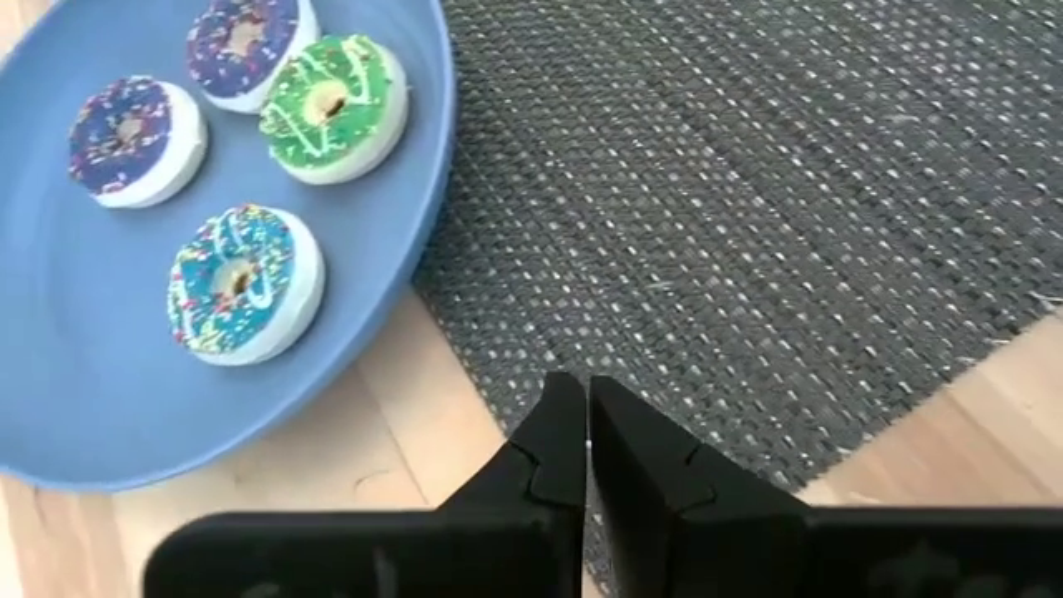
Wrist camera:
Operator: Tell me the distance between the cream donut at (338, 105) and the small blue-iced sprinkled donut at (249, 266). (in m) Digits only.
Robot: 0.056
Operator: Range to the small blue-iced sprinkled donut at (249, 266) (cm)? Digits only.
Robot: 15.6
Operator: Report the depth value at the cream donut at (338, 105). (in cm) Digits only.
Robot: 16.6
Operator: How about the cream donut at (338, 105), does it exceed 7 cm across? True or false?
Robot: False.
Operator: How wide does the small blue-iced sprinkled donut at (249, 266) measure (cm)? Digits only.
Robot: 4.7
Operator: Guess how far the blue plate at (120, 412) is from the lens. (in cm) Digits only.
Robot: 16.4
